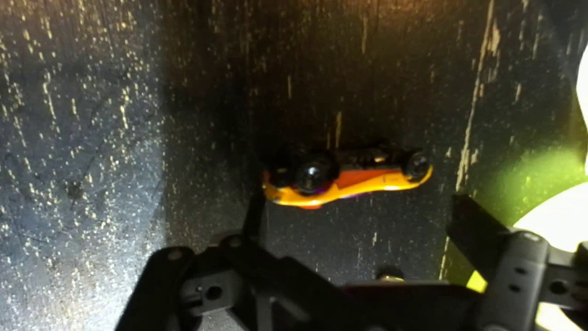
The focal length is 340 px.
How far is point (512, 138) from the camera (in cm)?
17.8
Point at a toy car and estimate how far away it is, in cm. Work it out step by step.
Pixel: (319, 177)
Endpoints: (263, 189), (427, 160)
Span in the image = √((427 − 263)² + (189 − 160)²) = 167 px
Real span ≈ 6.9 cm
Depth = focal length × real span / span in the image = 340 × 6.9 / 167 = 14.0 cm
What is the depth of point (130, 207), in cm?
14.7
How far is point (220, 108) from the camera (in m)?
0.14
